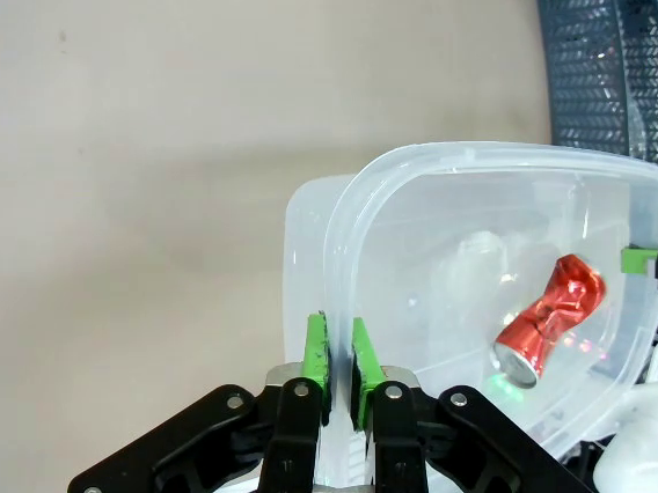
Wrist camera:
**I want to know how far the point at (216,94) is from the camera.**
30.5 centimeters

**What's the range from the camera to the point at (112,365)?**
30.4 centimeters

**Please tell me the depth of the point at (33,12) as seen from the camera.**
22.1 centimeters

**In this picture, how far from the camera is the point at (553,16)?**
44.2 centimeters

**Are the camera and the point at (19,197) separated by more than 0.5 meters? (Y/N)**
N

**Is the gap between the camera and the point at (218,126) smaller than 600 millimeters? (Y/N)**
Y

